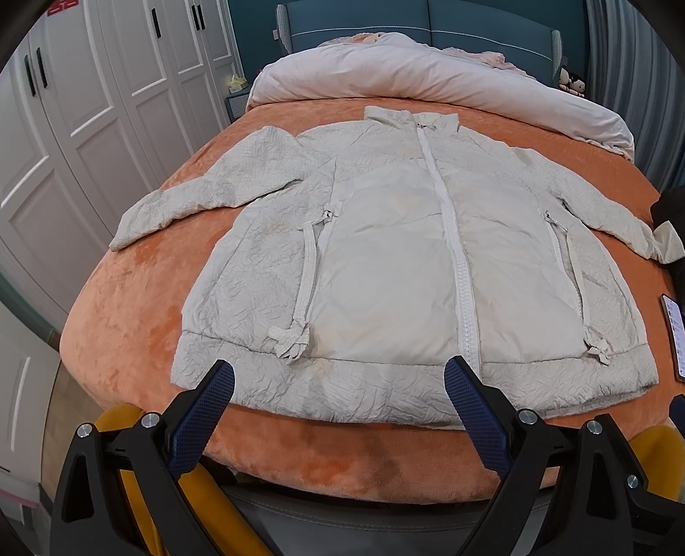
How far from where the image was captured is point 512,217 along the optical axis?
0.897ft

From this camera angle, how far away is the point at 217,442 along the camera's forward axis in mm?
189

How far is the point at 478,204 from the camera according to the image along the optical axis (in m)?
0.300

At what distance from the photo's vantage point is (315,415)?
17.3 cm

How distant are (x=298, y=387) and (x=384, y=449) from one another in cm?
8.5

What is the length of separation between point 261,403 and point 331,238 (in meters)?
0.187

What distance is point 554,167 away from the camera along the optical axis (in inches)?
15.37

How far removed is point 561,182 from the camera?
0.366 m

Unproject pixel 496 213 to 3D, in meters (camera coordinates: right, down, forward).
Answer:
(0.184, -0.079, 0.281)

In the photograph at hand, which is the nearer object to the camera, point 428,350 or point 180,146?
point 428,350

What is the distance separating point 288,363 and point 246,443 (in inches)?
3.40

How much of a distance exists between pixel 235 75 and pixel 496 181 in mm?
2105

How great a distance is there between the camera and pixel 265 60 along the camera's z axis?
1461 mm

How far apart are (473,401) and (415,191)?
305 mm

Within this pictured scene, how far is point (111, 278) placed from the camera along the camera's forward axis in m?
0.335

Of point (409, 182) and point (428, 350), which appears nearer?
point (428, 350)

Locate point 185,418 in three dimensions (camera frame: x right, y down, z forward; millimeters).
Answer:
(-49, 44, 66)

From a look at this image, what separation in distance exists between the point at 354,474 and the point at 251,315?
162 mm

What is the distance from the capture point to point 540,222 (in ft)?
0.891

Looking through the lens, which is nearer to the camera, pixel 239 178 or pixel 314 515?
pixel 314 515

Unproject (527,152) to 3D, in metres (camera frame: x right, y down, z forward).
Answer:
(0.377, -0.260, 0.415)

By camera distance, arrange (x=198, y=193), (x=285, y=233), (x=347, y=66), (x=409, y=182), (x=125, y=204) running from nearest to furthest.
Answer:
1. (x=285, y=233)
2. (x=409, y=182)
3. (x=198, y=193)
4. (x=347, y=66)
5. (x=125, y=204)

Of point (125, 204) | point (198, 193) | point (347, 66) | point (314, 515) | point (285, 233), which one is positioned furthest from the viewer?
point (125, 204)
